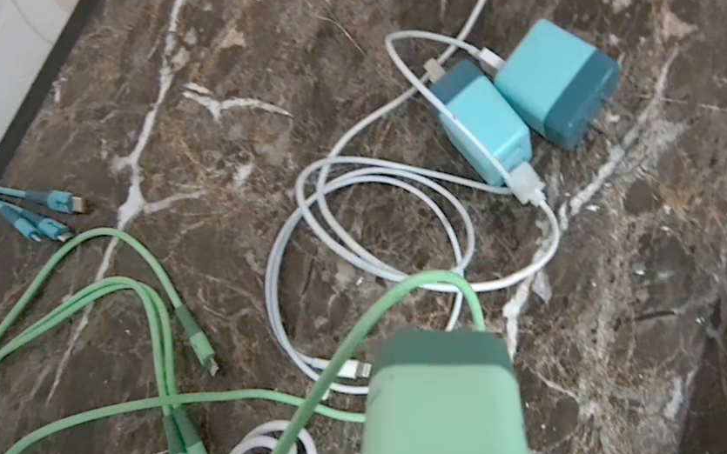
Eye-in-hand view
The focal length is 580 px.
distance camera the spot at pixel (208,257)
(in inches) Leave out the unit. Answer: 12.7
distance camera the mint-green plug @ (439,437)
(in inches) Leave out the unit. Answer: 3.5
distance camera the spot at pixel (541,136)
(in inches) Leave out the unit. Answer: 10.8
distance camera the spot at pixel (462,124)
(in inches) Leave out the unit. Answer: 9.7
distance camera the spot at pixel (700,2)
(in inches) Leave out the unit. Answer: 10.2
